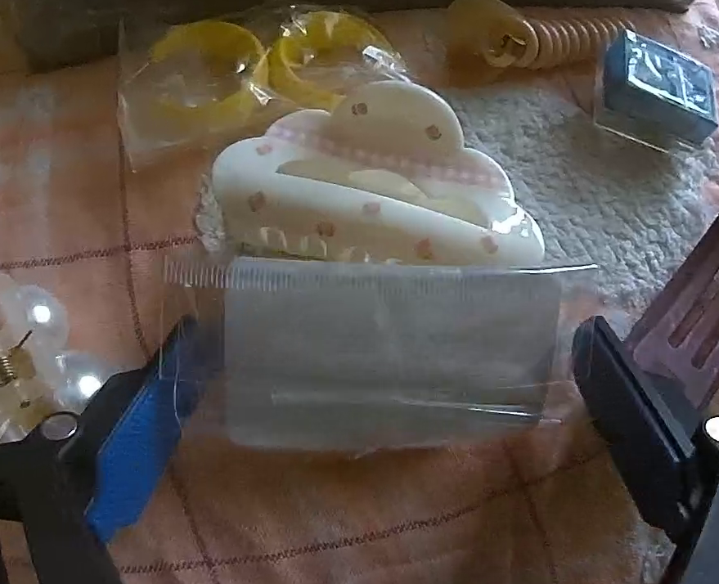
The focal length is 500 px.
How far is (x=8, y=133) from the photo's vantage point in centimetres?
12.7

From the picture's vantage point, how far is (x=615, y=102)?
143 mm

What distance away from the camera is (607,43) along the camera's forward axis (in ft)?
0.526

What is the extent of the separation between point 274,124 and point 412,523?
0.324 feet

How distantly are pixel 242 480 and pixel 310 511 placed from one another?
16 mm

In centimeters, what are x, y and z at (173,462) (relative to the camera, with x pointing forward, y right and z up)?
(10.7, -4.3, -4.1)

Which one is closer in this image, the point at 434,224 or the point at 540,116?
the point at 434,224

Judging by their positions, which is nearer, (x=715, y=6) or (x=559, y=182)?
(x=559, y=182)

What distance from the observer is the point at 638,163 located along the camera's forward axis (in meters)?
0.150

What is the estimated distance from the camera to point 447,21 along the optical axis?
15.7 cm

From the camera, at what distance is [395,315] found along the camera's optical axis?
0.098 m

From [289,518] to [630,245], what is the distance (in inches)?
4.79

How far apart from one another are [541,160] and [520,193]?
15 mm

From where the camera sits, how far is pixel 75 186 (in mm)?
124

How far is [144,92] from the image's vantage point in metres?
0.120

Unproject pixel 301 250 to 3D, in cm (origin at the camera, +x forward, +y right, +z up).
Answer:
(10.5, -1.2, 0.9)

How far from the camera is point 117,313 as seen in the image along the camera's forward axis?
115 mm

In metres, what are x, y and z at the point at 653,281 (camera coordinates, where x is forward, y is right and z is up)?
(0.134, 0.088, 0.000)

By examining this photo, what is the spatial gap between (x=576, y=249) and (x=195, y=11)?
136 millimetres

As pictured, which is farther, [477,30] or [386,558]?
[477,30]

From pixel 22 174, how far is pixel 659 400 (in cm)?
16.9

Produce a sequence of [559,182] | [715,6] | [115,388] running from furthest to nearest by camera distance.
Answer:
[715,6] → [559,182] → [115,388]

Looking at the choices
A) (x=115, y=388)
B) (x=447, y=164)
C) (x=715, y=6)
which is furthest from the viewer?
(x=715, y=6)
